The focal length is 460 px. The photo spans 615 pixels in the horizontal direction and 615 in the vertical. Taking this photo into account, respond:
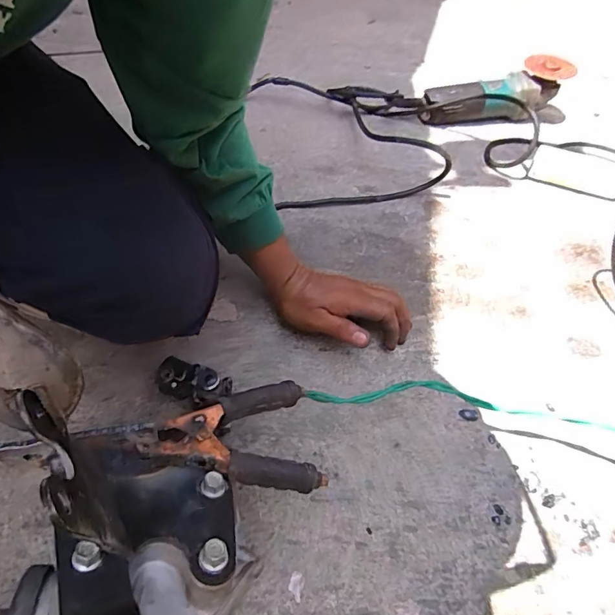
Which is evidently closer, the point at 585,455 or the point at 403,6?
the point at 585,455

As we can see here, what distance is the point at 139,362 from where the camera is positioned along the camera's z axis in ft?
1.588

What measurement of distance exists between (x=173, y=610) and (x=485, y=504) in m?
0.301

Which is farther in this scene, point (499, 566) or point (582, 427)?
point (582, 427)

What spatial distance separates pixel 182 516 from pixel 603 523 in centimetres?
39.4

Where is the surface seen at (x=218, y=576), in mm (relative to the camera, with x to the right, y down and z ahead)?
(-56, 166, 278)

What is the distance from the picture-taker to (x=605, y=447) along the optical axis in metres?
0.511

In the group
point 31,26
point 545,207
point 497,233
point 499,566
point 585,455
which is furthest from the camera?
point 545,207

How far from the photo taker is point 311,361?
515 mm

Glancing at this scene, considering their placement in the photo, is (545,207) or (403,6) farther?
(403,6)

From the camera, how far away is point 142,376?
0.476 metres

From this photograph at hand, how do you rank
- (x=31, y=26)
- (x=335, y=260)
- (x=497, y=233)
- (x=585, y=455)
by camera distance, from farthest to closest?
(x=497, y=233) > (x=335, y=260) > (x=585, y=455) > (x=31, y=26)

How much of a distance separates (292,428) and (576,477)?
0.933 feet

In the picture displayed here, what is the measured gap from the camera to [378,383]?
1.691 ft

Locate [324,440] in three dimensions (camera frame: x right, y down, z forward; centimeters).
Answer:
(1.5, 13.3, 45.9)

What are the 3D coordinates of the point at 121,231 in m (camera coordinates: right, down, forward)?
(-0.146, -0.059, 0.348)

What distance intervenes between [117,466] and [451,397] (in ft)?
1.139

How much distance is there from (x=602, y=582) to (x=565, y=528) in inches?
1.81

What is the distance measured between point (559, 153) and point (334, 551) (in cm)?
81.9

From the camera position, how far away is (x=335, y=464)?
0.445 m

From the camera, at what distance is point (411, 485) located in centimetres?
44.8

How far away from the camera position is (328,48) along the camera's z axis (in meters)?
1.059

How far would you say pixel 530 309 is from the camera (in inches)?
24.33
